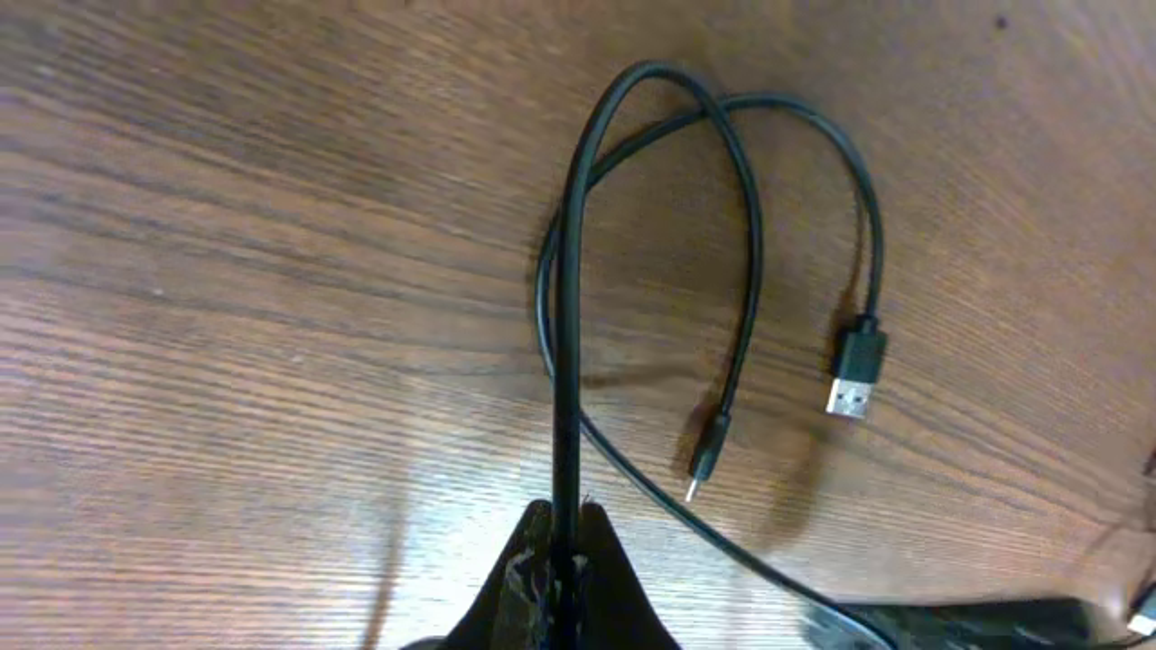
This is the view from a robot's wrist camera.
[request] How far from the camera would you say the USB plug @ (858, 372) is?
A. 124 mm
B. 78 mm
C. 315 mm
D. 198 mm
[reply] D. 198 mm
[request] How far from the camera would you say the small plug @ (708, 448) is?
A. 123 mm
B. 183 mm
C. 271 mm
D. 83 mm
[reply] B. 183 mm
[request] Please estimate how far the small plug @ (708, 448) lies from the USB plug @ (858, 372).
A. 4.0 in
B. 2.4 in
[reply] B. 2.4 in
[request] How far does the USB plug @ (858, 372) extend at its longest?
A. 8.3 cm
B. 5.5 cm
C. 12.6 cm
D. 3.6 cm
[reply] D. 3.6 cm
